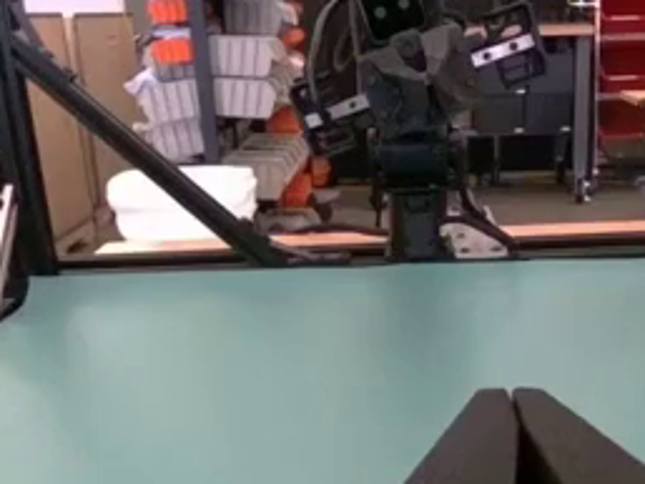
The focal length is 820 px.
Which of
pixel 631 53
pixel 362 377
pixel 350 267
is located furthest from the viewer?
pixel 631 53

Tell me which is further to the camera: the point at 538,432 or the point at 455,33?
the point at 455,33

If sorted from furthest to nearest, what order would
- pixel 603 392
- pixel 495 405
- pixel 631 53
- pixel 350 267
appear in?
pixel 631 53 → pixel 350 267 → pixel 603 392 → pixel 495 405

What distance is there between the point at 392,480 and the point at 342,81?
31.5 centimetres

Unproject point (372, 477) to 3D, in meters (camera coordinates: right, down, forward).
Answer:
(0.027, 0.125, 0.425)

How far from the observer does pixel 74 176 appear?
374.5cm

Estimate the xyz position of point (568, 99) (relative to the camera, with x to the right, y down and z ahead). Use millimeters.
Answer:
(1206, -698, 3870)

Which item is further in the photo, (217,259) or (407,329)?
(217,259)

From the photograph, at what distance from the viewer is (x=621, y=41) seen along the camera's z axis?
12.426ft

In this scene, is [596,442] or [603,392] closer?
[596,442]

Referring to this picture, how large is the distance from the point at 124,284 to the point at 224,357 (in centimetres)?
20.6

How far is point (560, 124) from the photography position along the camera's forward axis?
3.92m

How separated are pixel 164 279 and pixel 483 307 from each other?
30.0cm

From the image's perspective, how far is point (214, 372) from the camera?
0.56 meters

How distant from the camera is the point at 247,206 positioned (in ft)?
7.85

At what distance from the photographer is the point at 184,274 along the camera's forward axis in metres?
0.77

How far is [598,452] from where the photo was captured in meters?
0.08

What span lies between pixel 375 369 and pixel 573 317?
0.568 ft

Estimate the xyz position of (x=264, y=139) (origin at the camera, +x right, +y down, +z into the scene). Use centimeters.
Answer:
(-20.2, -38.0, 310.0)

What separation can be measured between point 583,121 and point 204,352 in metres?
3.51

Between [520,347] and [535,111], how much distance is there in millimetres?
3571

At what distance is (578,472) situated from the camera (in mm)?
75

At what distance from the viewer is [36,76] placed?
28.44 inches
